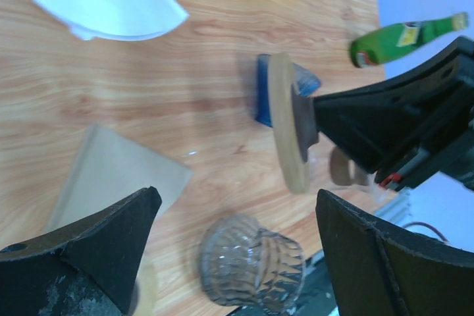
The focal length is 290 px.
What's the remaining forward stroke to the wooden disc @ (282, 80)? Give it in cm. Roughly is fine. ~10 centimetres
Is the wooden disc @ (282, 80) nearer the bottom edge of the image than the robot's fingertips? No
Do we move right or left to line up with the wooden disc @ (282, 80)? Right
